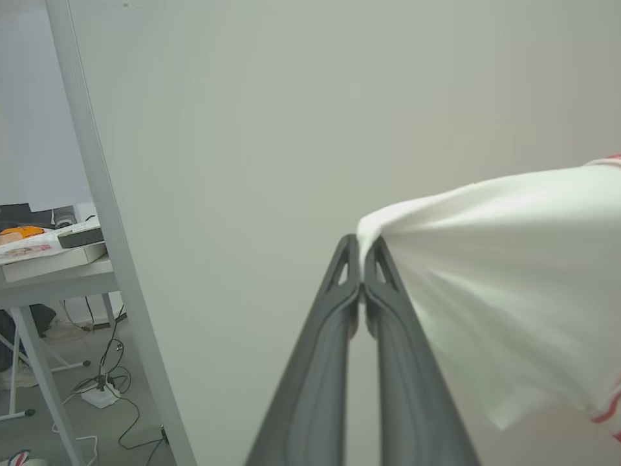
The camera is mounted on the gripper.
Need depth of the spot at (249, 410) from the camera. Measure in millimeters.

350 millimeters

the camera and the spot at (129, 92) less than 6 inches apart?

No

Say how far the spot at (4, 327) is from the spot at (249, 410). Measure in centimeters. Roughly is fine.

177 centimeters

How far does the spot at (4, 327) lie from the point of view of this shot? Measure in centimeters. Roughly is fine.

152 centimeters

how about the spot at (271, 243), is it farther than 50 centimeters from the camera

No

